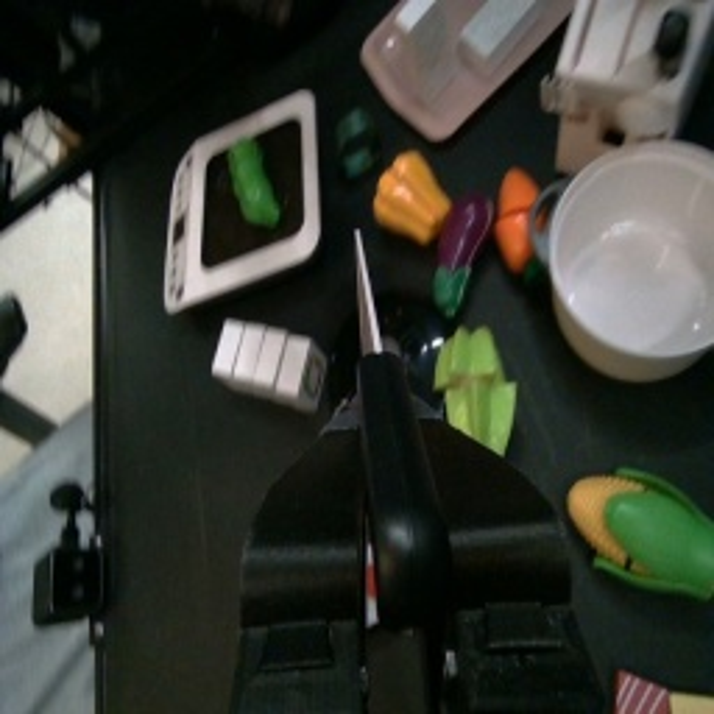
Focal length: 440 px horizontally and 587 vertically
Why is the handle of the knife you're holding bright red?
The knife's handle is actually black, not red.
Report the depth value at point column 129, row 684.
The camera's distance to point column 129, row 684 comes out to 35.9 centimetres.
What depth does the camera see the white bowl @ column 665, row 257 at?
In this image, the depth of the white bowl @ column 665, row 257 is roughly 31.3 centimetres.
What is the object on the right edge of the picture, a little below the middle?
It's a toy ear of corn with a yellow cob and green husk.
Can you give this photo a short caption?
Gripper holding a knife above toy vegetables
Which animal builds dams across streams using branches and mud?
The beaver
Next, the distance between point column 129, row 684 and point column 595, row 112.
The estimated distance from point column 595, row 112 to point column 129, row 684 is 48.2 centimetres.
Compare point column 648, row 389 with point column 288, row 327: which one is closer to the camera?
Out of point column 648, row 389 and point column 288, row 327, closest to the camera is point column 648, row 389.
